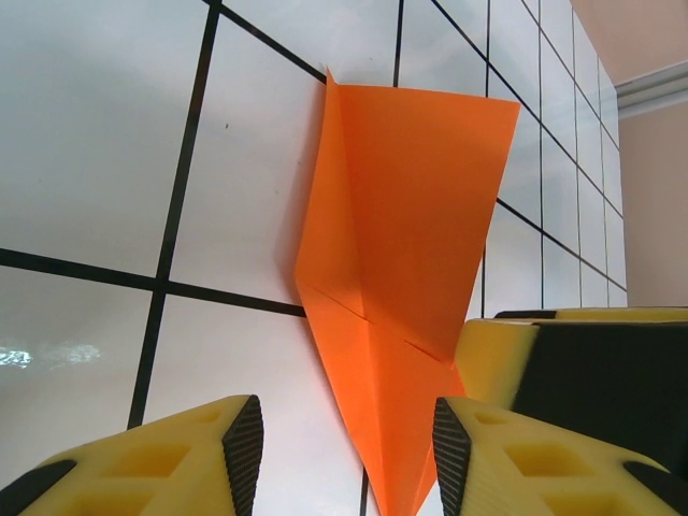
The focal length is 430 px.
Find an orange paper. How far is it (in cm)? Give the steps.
Position in the image: (412, 160)
Endpoints: (362, 458), (423, 91)
Span in pixels = sqrt((423 - 362)**2 + (458 - 91)**2) = 372 px
Physical span ~ 15.0 cm
Distance from the camera = focal length * physical span / span in pixels = 430 * 15.0 / 372 = 17.3 cm
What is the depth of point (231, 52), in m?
0.151
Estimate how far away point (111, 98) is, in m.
0.121
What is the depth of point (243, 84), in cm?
15.3
